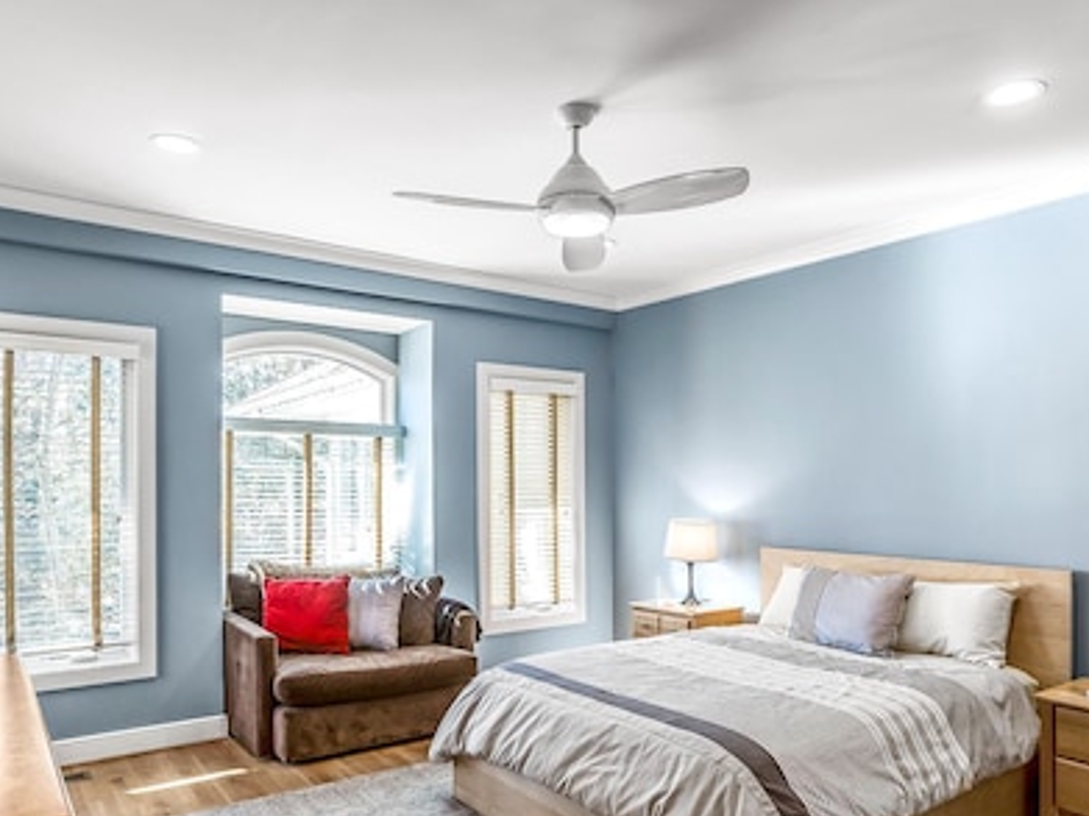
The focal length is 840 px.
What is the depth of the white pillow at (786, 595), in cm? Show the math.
Endpoints: (796, 565), (772, 630)
Real span ≈ 37.2 cm
Span in the image = √((796 − 772)² + (630 − 565)²) = 69 px
Depth = focal length × real span ÷ span in the image = 840 × 37.2 ÷ 69 = 452.9 cm
